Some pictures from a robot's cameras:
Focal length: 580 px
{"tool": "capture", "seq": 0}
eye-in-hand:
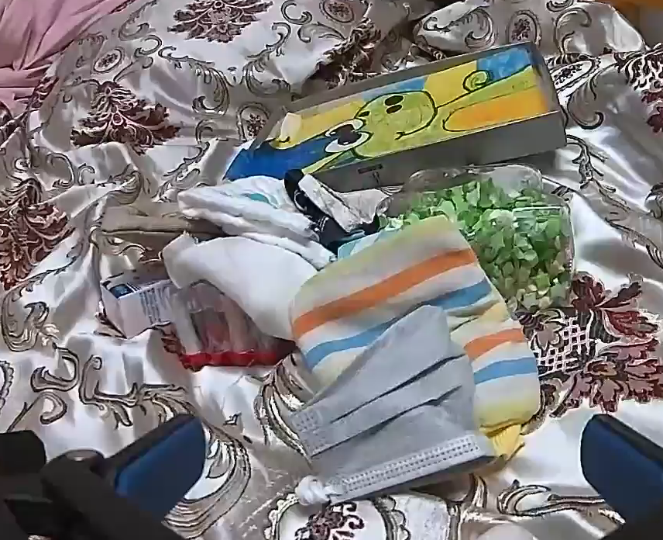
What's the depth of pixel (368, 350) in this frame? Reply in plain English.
The camera is separated from pixel (368, 350) by 30.9 cm.
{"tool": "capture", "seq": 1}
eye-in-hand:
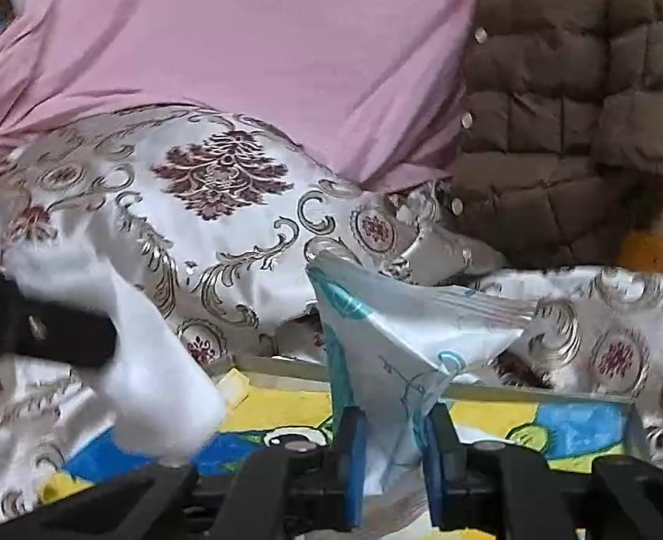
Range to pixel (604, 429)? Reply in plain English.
From the lens, pixel (604, 429) is about 39.0 cm away.
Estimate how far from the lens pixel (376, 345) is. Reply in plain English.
Relative to the camera, pixel (376, 345) sits at a depth of 13.6 cm.
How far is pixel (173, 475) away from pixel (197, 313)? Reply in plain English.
Going straight from pixel (173, 475) to pixel (197, 313) covers 45.9 cm.
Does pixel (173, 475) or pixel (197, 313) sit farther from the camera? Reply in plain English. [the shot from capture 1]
Between pixel (173, 475) and pixel (197, 313), the object deeper in the scene is pixel (197, 313).
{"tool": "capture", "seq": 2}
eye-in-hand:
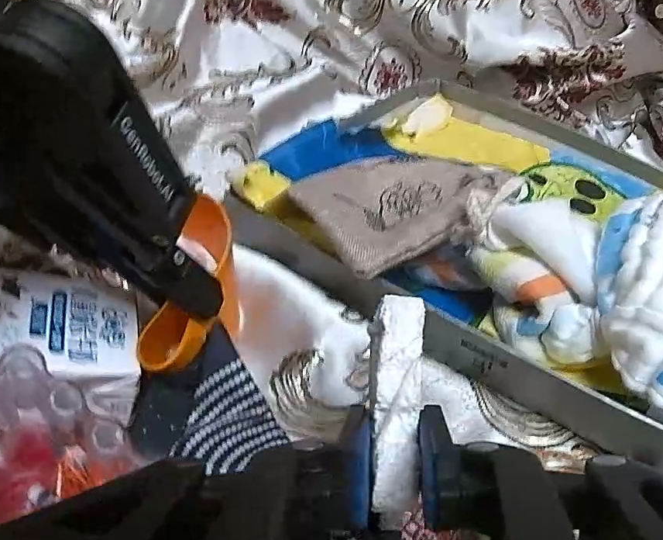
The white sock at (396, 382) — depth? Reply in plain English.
The camera sees the white sock at (396, 382) at a depth of 13.1 cm.
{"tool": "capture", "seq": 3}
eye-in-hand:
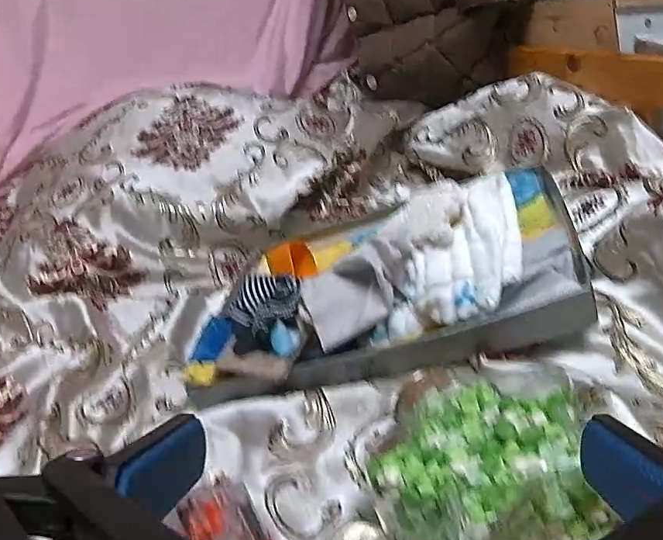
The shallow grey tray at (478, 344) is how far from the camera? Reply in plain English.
The picture puts the shallow grey tray at (478, 344) at a depth of 38.6 cm.
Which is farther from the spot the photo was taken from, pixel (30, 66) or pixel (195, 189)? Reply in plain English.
Comparing pixel (30, 66) with pixel (195, 189), the object at greater depth is pixel (30, 66).
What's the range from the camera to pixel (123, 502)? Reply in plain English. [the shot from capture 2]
In camera coordinates, pixel (123, 502) has a depth of 7.8 cm.
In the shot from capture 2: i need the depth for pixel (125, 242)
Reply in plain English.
In camera coordinates, pixel (125, 242) has a depth of 20.2 cm.
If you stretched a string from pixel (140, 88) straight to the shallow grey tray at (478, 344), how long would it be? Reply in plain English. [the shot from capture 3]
Taking depth into account, pixel (140, 88) and the shallow grey tray at (478, 344) are 104.2 cm apart.
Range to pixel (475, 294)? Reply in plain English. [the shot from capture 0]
From where the picture was taken, pixel (475, 294) is about 35.3 cm away.
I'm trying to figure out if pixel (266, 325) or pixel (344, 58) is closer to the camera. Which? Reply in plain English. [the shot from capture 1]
In the depth comparison of pixel (266, 325) and pixel (344, 58), the closer one is pixel (266, 325).
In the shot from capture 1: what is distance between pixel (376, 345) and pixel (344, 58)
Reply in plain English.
Pixel (344, 58) lies at a distance from pixel (376, 345) of about 92.1 cm.
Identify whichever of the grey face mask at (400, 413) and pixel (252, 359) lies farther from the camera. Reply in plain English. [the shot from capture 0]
Measured from the camera, the farther of the grey face mask at (400, 413) and pixel (252, 359) is pixel (252, 359).
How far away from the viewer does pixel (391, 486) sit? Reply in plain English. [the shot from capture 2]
Measured from the camera, pixel (391, 486) is 11.7 cm away.
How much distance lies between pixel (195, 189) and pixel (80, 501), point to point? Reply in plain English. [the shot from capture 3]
Pixel (195, 189) and pixel (80, 501) are 81.5 cm apart.
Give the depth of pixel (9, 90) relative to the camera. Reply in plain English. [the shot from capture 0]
The scene depth at pixel (9, 90) is 99.4 cm.
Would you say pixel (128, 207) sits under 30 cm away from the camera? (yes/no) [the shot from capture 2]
yes
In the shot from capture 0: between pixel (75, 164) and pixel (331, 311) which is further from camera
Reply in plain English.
For pixel (75, 164) versus pixel (331, 311), the deeper object is pixel (75, 164).
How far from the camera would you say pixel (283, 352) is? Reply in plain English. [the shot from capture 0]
The distance from the camera to pixel (283, 352) is 39.9 cm.
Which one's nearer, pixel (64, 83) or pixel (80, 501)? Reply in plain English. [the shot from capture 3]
Comparing how far pixel (64, 83) and pixel (80, 501) are from the camera, the nearer is pixel (80, 501).
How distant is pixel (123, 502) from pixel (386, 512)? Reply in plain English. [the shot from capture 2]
distance from pixel (386, 512) to pixel (123, 502) is roughly 5.9 cm
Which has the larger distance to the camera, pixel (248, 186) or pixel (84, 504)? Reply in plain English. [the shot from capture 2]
Between pixel (248, 186) and pixel (84, 504), the more distant from the lens is pixel (248, 186).
